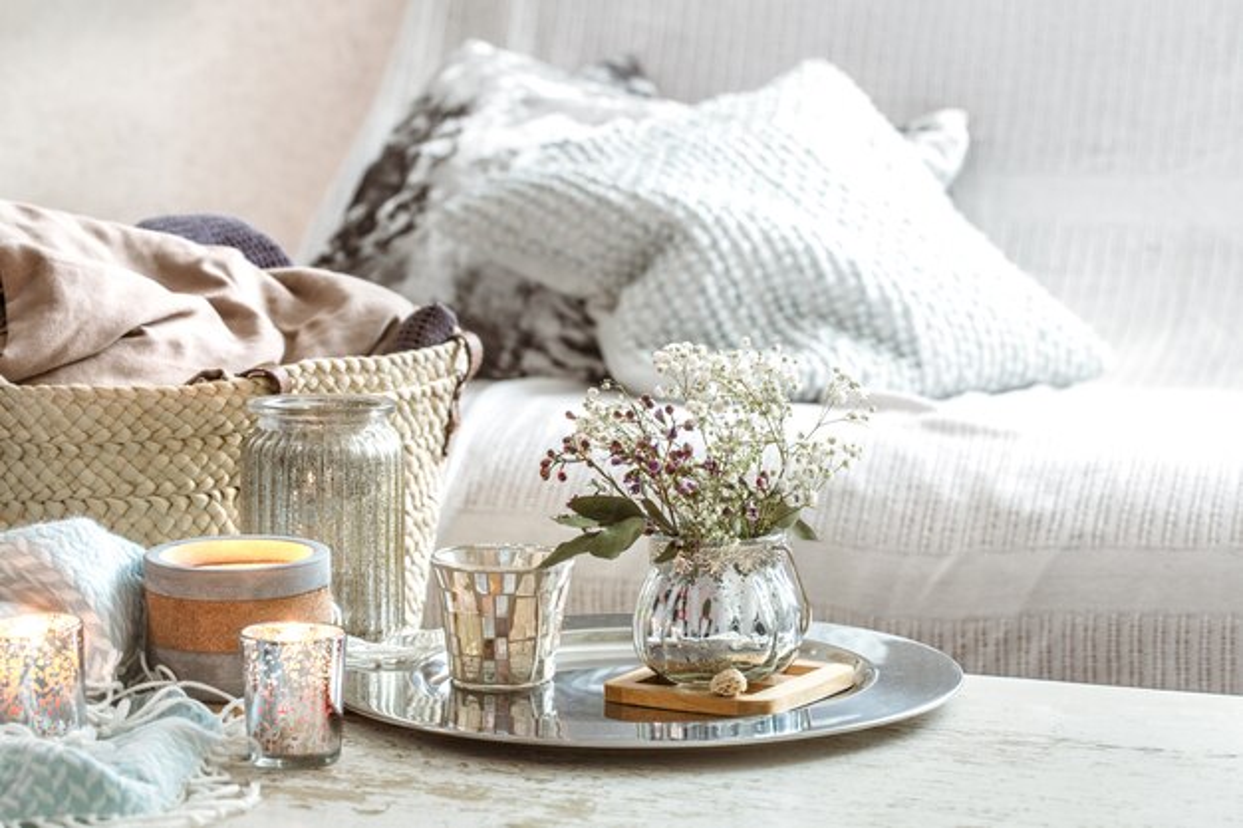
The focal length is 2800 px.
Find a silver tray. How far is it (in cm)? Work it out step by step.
Pixel: (644, 729)
Edge pixels: (346, 699), (960, 682)
Size in the image = √((960 − 346)² + (699 − 682)²) = 614 px
True size ≈ 35.5 cm
Distance = focal length × true size ÷ size in the image = 2800 × 35.5 ÷ 614 = 161.9 cm
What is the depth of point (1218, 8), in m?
2.925
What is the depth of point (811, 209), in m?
2.576
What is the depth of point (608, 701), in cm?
161.7
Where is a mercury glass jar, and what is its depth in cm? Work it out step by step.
Pixel: (334, 497)
Edge pixels: (290, 396), (392, 632)
Size in the image = √((392 − 290)² + (632 − 396)²) = 257 px
True size ≈ 15.9 cm
Distance = focal length × true size ÷ size in the image = 2800 × 15.9 ÷ 257 = 173.2 cm
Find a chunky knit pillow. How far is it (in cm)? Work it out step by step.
Pixel: (775, 247)
Edge pixels: (465, 193), (1103, 348)
Size in the image = √((1103 − 465)² + (348 − 193)²) = 657 px
True size ≈ 60.2 cm
Distance = focal length × true size ÷ size in the image = 2800 × 60.2 ÷ 657 = 256.6 cm
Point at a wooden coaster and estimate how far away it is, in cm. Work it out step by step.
Pixel: (737, 705)
Edge pixels: (604, 697), (852, 684)
Size in the image = √((852 − 604)² + (697 − 684)²) = 248 px
True size ≈ 14.3 cm
Distance = focal length × true size ÷ size in the image = 2800 × 14.3 ÷ 248 = 161.5 cm
